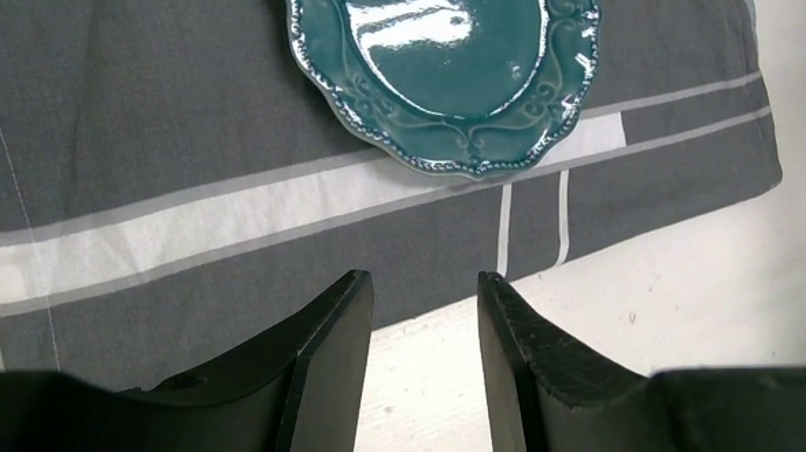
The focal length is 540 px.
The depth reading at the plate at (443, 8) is 32 centimeters.
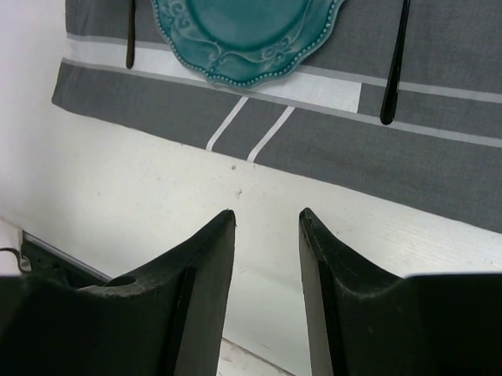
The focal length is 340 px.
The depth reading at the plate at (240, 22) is 31 centimeters.
